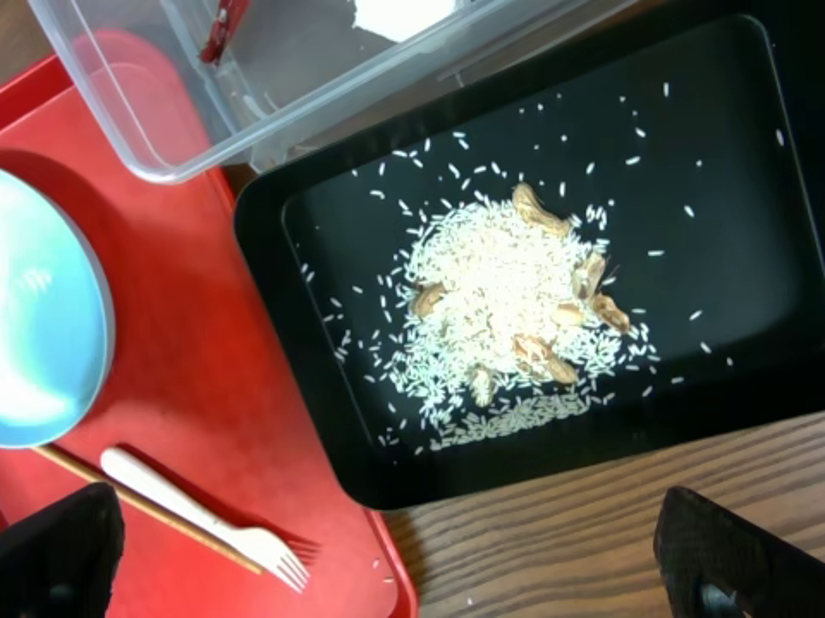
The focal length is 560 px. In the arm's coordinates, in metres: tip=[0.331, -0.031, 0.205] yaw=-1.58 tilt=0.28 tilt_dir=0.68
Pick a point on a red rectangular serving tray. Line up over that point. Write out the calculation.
Red rectangular serving tray: pixel (196, 405)
Where the gripper would land: (459, 292)
Offset right in the image ≈ -0.161 m
Offset up in the image ≈ -0.081 m
Image right, in the arm's axes = (cos(yaw), sin(yaw)) = (cos(-1.58), sin(-1.58)) = (-0.009, -1.000)
Image up, in the arm's axes = (-sin(yaw), cos(yaw)) = (1.000, -0.009)
Move = offset right × image right + offset up × image up = -0.161 × (-0.009, -1.000) + (-0.081) × (1.000, -0.009) = (-0.080, 0.162) m
Goal = tip + move = (0.331, -0.031) + (-0.080, 0.162) = (0.251, 0.131) m
Distance to move = √((-0.080)² + 0.162²) = 0.181 m
Lined up already (within 0.02 m)? 0.181 ≥ 0.02, so no
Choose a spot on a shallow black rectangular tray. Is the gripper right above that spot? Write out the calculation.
Shallow black rectangular tray: pixel (781, 260)
Where the gripper would land: (459, 292)
Offset right in the image ≈ 0.152 m
Offset up in the image ≈ 0.021 m
Image right, in the arm's axes = (cos(yaw), sin(yaw)) = (cos(-1.58), sin(-1.58)) = (-0.009, -1.000)
Image up, in the arm's axes = (-sin(yaw), cos(yaw)) = (1.000, -0.009)
Move = offset right × image right + offset up × image up = 0.152 × (-0.009, -1.000) + 0.021 × (1.000, -0.009) = (0.020, -0.152) m
Goal = tip + move = (0.331, -0.031) + (0.020, -0.152) = (0.351, -0.183) m
Distance to move = √(0.020² + (-0.152)²) = 0.153 m
Lined up (within 0.02 m)? 0.153 ≥ 0.02, so no
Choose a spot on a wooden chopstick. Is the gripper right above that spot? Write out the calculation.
Wooden chopstick: pixel (47, 452)
Where the gripper would land: (459, 292)
Offset right in the image ≈ -0.274 m
Offset up in the image ≈ -0.124 m
Image right, in the arm's axes = (cos(yaw), sin(yaw)) = (cos(-1.58), sin(-1.58)) = (-0.009, -1.000)
Image up, in the arm's axes = (-sin(yaw), cos(yaw)) = (1.000, -0.009)
Move = offset right × image right + offset up × image up = -0.274 × (-0.009, -1.000) + (-0.124) × (1.000, -0.009) = (-0.122, 0.275) m
Goal = tip + move = (0.331, -0.031) + (-0.122, 0.275) = (0.209, 0.244) m
Distance to move = √((-0.122)² + 0.275²) = 0.301 m
Lined up (within 0.02 m)? 0.301 ≥ 0.02, so no
